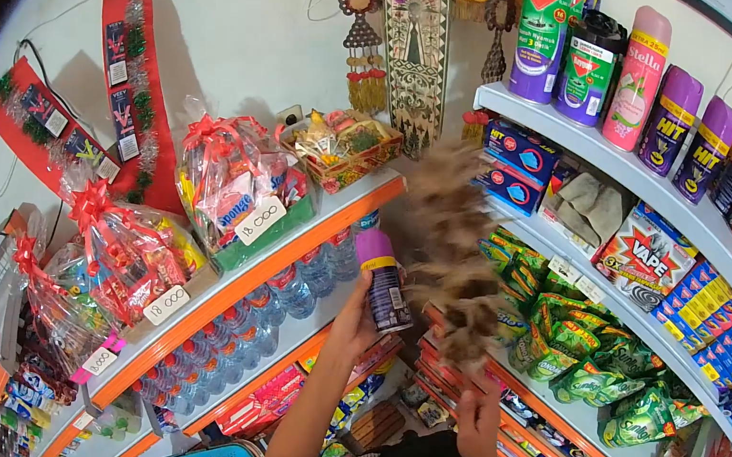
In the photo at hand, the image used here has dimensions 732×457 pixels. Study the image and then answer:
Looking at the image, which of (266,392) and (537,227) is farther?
(266,392)

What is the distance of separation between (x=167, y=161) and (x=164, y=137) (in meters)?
0.053

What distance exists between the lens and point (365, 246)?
43.2cm

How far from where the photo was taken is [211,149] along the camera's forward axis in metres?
0.400

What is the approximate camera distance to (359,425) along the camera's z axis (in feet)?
4.587

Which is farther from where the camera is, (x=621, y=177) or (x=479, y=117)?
(x=479, y=117)

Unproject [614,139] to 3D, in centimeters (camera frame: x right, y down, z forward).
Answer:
(31.6, -12.8, 26.6)

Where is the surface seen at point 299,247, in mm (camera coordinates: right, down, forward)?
(-133, 36, 570)

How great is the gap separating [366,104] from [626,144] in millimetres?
599

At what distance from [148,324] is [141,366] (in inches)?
3.91

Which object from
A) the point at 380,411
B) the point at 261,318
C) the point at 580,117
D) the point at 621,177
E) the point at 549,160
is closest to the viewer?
the point at 621,177

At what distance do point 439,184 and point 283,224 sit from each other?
0.312 meters

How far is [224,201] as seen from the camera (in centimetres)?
43.5

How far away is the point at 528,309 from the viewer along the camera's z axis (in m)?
0.571

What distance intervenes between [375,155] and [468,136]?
0.617ft

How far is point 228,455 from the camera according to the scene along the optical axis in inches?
27.84

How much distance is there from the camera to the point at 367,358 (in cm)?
119.4

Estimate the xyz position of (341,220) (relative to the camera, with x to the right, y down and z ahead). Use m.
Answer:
(-0.050, -0.017, 0.597)

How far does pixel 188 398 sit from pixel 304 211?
63.1 centimetres

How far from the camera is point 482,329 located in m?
0.278

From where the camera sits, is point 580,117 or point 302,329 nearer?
point 580,117

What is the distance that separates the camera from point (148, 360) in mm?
406

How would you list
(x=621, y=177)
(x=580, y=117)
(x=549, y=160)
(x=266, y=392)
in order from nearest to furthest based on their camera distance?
1. (x=621, y=177)
2. (x=580, y=117)
3. (x=549, y=160)
4. (x=266, y=392)
